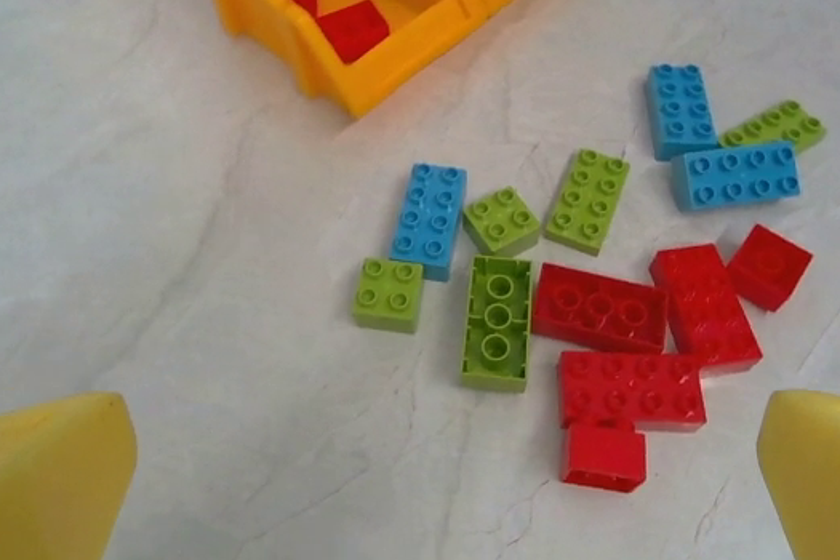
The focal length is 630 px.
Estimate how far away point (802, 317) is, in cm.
32.5
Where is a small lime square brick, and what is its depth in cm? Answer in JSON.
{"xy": [388, 301], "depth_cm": 31.7}
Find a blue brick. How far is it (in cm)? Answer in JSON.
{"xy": [434, 200], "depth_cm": 35.2}
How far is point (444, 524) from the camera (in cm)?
27.6
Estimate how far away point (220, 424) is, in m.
0.304
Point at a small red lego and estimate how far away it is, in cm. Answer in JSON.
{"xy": [767, 266], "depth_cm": 31.9}
